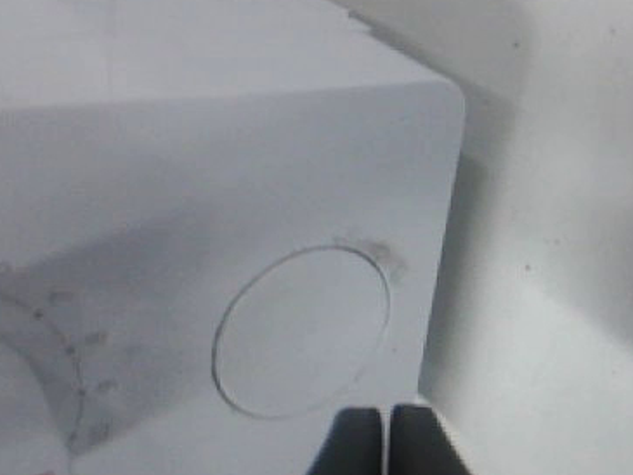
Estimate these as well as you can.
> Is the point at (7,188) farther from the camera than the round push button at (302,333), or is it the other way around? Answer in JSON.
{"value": "round push button at (302,333)"}
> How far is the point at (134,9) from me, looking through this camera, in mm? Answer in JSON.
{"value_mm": 168}
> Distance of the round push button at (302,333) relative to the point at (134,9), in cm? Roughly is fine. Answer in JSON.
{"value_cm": 7}
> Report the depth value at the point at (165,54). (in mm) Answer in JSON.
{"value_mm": 142}
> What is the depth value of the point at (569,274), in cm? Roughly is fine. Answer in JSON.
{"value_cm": 15}
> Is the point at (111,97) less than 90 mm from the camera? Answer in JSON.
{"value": false}
